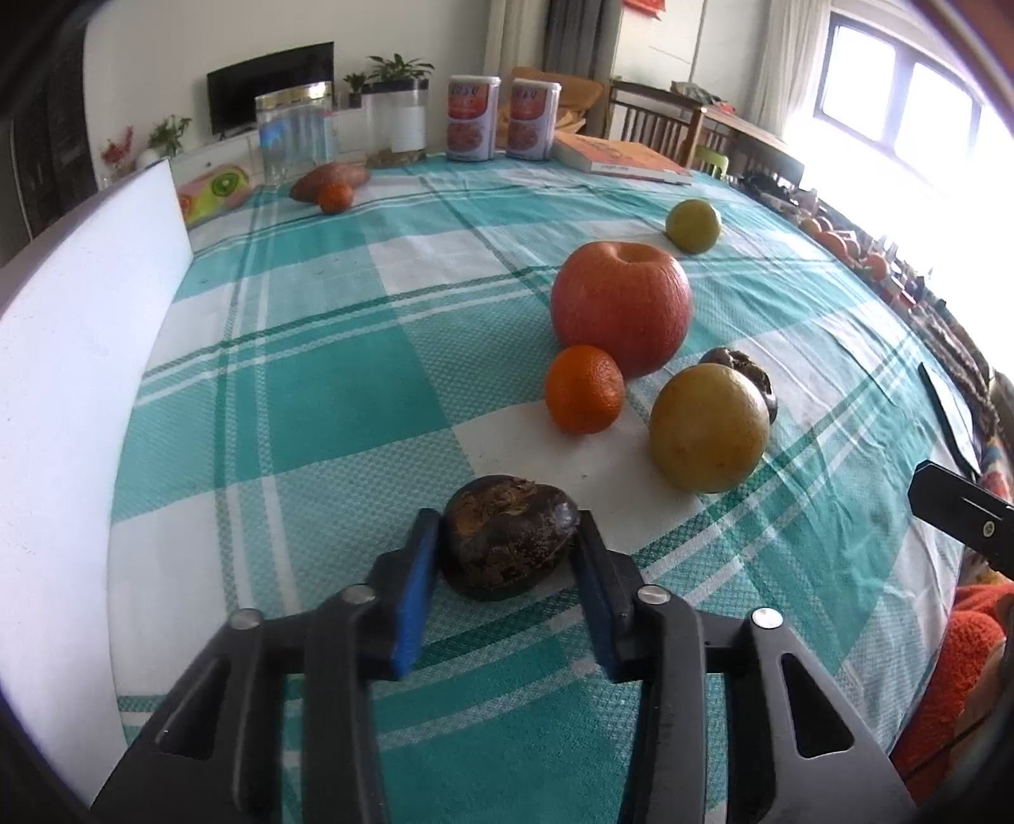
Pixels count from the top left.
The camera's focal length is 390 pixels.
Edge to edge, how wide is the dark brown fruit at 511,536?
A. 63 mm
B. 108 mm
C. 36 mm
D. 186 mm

C

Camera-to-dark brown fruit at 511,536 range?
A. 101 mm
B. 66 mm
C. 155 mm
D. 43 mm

A

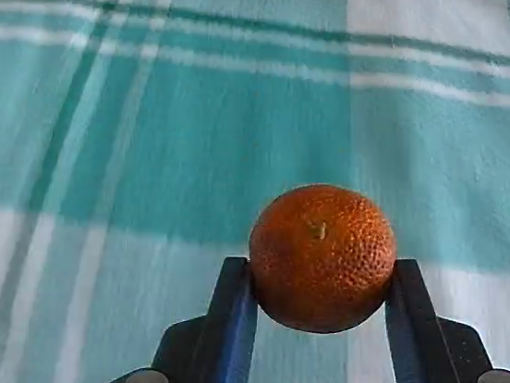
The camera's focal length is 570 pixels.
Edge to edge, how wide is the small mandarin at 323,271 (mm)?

29 mm

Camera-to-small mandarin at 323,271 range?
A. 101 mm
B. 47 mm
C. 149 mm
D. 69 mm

A

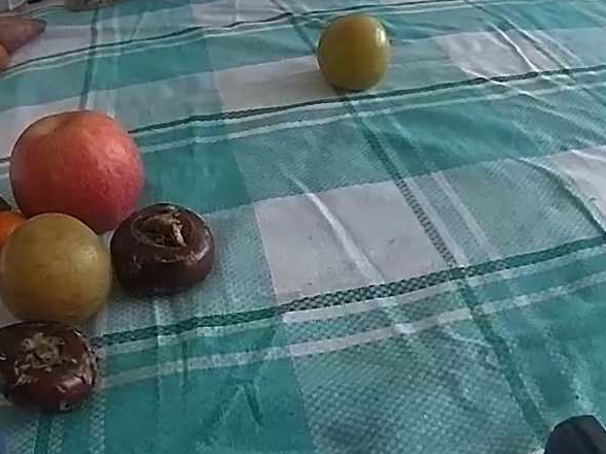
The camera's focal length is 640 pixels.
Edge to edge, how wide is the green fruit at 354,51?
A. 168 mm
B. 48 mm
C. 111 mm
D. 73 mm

B

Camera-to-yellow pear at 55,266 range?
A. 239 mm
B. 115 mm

A

